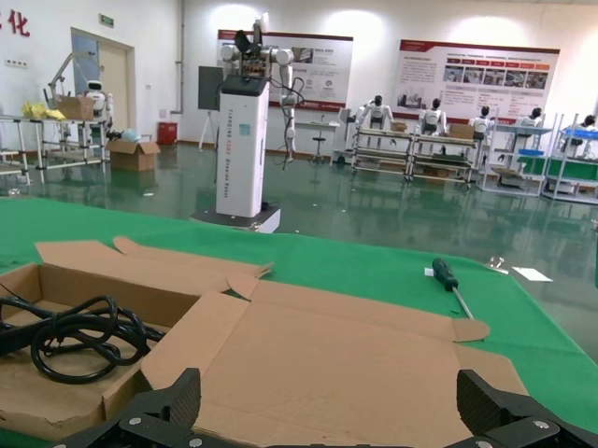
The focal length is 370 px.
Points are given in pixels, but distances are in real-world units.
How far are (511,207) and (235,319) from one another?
5280mm

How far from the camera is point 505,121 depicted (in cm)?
595.7

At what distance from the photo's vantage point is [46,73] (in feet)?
16.039

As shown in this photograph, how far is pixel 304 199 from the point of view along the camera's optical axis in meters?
4.351

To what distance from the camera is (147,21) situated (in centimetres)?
607.8

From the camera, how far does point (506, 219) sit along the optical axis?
424.1 cm

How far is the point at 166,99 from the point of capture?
674.2cm

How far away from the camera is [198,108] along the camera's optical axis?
6.750 m

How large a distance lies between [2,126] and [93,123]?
0.980m

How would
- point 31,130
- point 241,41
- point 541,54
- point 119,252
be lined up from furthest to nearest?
point 541,54 → point 31,130 → point 241,41 → point 119,252

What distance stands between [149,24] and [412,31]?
4.393 metres

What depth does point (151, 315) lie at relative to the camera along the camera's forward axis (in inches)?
18.38

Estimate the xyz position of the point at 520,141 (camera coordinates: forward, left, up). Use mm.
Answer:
(5671, -3437, 1329)

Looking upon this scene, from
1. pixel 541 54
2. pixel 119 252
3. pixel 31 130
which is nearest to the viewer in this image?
pixel 119 252

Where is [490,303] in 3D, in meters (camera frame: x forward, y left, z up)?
(0.603, -0.313, -0.129)

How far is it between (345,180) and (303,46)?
2.595 m

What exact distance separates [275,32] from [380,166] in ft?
9.667

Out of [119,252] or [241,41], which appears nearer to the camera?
[119,252]

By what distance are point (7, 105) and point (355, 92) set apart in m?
5.017

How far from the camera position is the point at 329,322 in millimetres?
459

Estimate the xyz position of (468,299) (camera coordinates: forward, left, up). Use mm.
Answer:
(615, -283, -123)

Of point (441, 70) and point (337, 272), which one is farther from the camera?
point (441, 70)

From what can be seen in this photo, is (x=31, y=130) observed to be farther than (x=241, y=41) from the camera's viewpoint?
Yes
